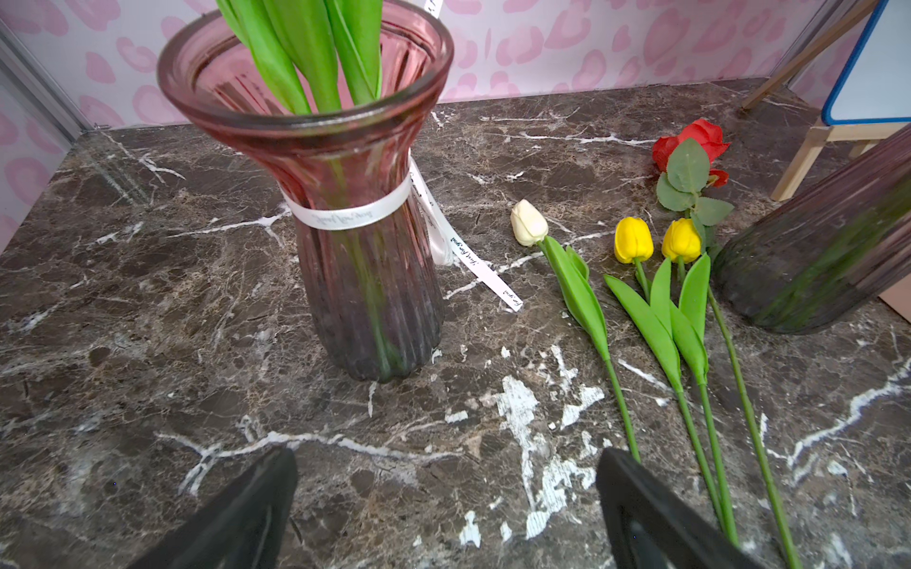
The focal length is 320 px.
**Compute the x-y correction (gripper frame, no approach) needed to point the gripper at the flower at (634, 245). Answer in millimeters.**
right: 189 millimeters / down: 24 millimeters

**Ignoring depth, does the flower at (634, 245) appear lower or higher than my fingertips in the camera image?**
higher

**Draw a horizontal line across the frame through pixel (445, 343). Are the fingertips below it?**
yes

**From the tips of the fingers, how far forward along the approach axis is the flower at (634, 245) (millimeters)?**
~238 millimeters

